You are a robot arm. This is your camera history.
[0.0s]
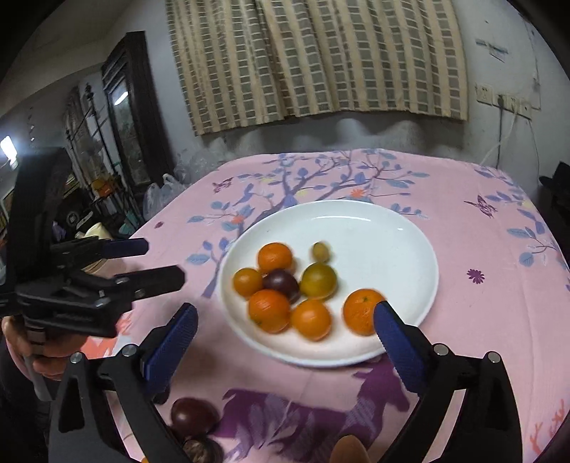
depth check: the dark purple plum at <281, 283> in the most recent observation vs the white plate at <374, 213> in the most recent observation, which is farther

The white plate.

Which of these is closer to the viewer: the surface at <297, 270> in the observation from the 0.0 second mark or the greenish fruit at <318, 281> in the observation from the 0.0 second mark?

Should be the greenish fruit at <318, 281> in the observation from the 0.0 second mark.

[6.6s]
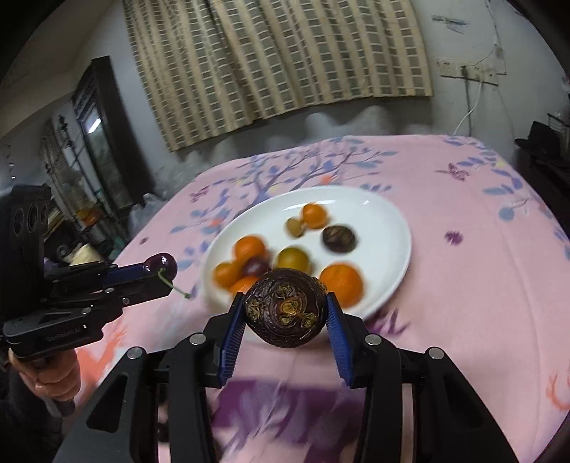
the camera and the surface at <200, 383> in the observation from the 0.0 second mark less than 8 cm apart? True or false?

False.

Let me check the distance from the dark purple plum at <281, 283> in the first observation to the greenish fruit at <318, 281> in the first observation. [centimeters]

Close to 3.7 cm.

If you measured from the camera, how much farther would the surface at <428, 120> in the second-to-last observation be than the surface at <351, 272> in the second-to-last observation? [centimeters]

My estimate is 43.3 cm.

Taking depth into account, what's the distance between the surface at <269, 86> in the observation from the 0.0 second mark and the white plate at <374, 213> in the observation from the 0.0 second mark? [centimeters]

74.7 cm

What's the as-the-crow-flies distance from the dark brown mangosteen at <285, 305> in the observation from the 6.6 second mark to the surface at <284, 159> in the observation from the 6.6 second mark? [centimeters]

I get 51.2 cm.

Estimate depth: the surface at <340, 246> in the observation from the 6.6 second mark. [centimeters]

Roughly 24.5 cm from the viewpoint.

